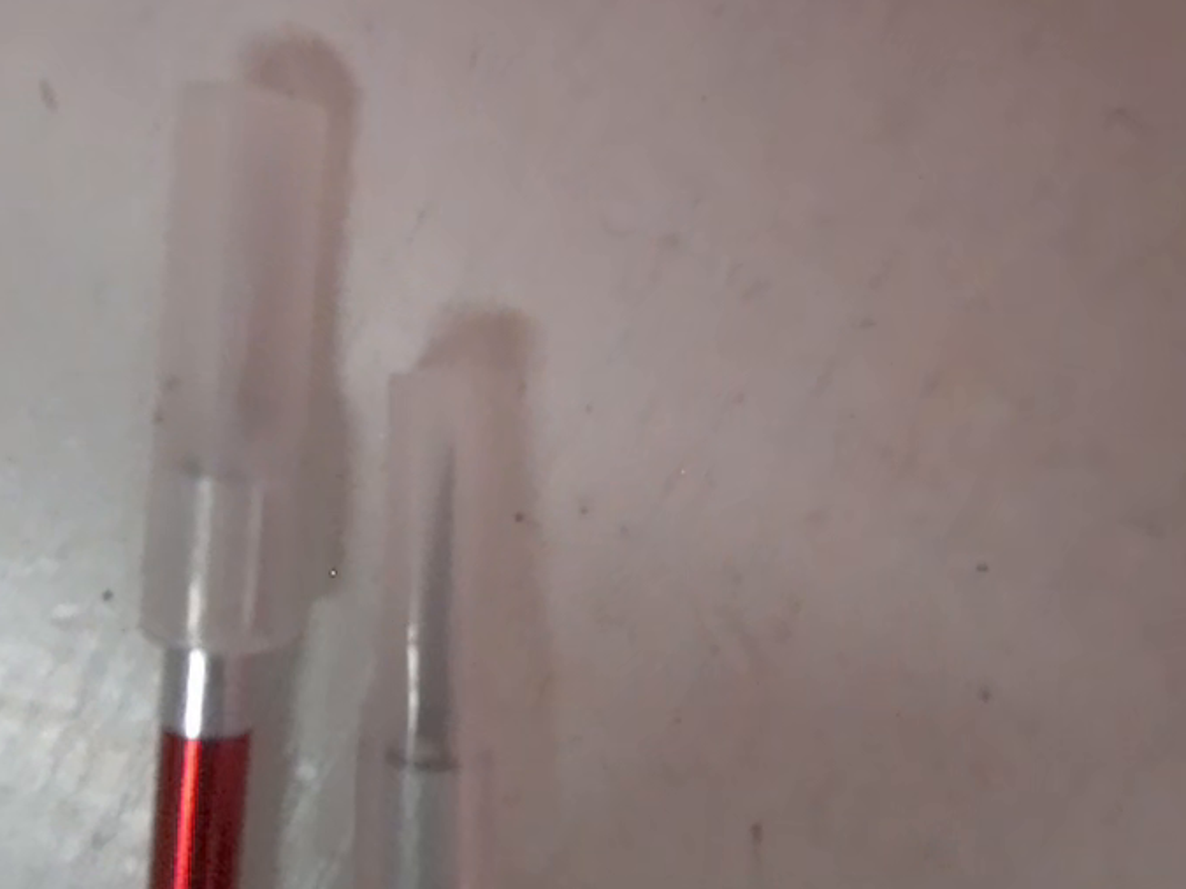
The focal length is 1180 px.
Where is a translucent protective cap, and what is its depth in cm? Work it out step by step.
Position in the image: (257, 141)
Opposite edges: (161, 366), (315, 375)
Span in the image = √((315 - 161)² + (375 - 366)²) = 154 px
Real span ≈ 1.3 cm
Depth = focal length × real span / span in the image = 1180 × 1.3 / 154 = 10.0 cm
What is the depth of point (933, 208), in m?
0.096
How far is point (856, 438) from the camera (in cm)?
9.8
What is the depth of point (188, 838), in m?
0.101
